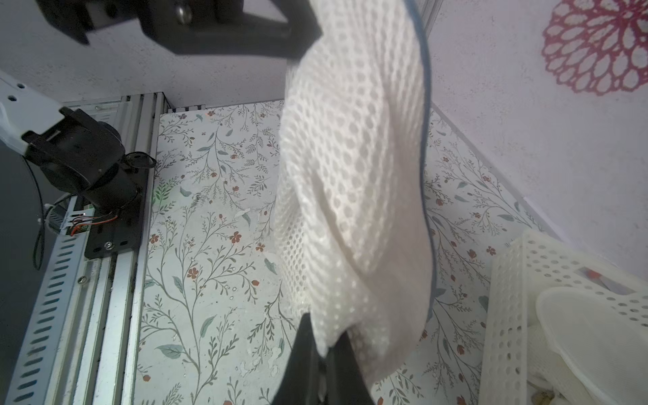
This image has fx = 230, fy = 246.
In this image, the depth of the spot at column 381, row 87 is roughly 74 mm.
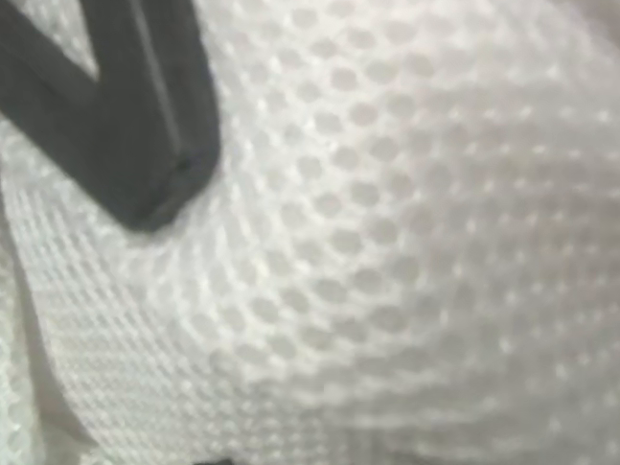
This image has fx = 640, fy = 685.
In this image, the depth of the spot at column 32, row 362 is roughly 121 mm.
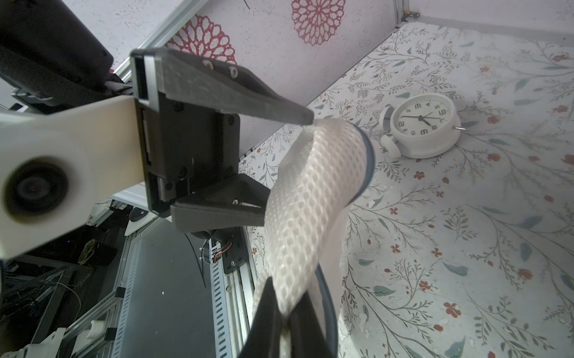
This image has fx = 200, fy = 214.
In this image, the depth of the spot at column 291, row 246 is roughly 80 mm.
